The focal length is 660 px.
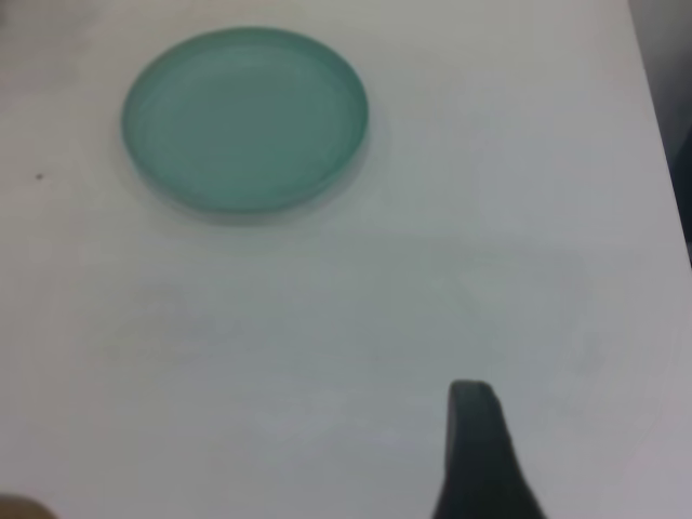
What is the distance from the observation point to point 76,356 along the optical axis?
45.1cm

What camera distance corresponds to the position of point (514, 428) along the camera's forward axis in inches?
16.97

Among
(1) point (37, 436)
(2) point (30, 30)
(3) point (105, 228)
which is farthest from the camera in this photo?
(2) point (30, 30)

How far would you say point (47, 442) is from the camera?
42.1 centimetres

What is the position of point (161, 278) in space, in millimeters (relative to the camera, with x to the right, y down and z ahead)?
(-131, 10, 483)

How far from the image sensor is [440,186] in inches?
20.87

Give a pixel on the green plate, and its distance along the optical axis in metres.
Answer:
[245,116], 0.560 metres

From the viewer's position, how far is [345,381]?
445 mm

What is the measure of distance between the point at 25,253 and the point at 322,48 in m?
0.300

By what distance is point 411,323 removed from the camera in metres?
0.468

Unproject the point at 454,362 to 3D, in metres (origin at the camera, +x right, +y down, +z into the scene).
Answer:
(0.079, 0.067, 0.454)

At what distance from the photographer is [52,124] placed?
21.80 inches

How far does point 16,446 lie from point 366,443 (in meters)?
0.221

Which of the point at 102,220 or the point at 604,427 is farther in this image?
the point at 102,220

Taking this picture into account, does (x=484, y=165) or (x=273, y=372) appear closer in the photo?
(x=273, y=372)

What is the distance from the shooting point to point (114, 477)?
0.411 metres

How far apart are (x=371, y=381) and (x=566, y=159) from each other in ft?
0.836

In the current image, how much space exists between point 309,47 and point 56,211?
258mm
